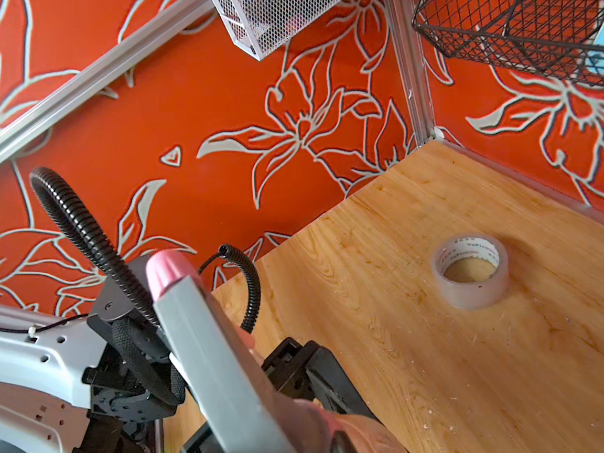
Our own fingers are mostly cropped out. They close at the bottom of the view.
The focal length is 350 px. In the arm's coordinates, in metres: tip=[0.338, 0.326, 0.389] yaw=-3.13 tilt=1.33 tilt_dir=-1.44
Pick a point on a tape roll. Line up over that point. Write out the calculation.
Tape roll: at (477, 294)
Spot straight below the gripper: (281, 452)
Error right in the picture ~ 0.129 m
Error up in the picture ~ 0.276 m
Picture right, in the arm's axes = (cos(yaw), sin(yaw)) = (cos(-3.13), sin(-3.13)) = (-1.000, -0.012)
Picture up, in the arm's axes = (-sin(yaw), cos(yaw)) = (0.012, -1.000)
Move = error right * picture right + error up * picture up = 0.129 * (-1.000, -0.012) + 0.276 * (0.012, -1.000) = (-0.126, -0.278) m
New position = tip + move = (0.338, 0.326) + (-0.126, -0.278) = (0.212, 0.048) m
Length of the move = sqrt((-0.126)**2 + (-0.278)**2) = 0.305 m
Lined up before moving (within 0.02 m)? 0.305 >= 0.02, so no
